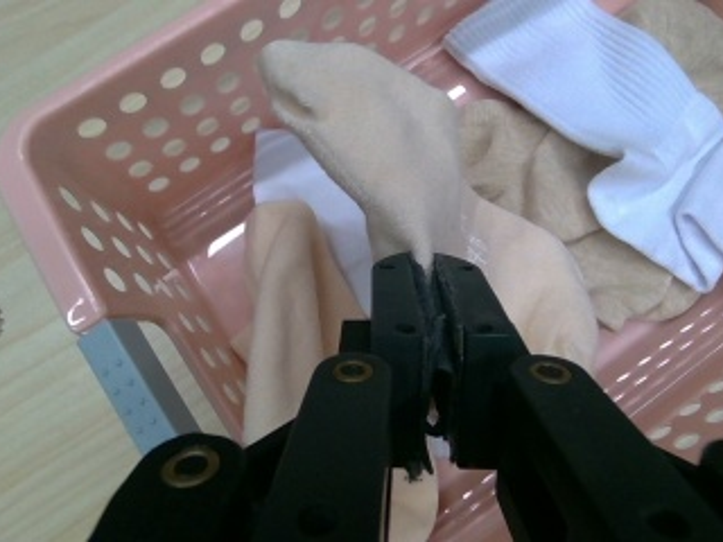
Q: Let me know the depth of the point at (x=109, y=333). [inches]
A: 5.2 in
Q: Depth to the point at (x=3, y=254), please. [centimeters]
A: 22.6 cm
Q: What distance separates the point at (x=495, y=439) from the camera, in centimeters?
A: 8.1 cm
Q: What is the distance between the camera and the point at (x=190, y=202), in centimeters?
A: 22.0 cm
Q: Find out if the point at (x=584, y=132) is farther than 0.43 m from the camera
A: No
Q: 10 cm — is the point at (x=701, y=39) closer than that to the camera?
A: No
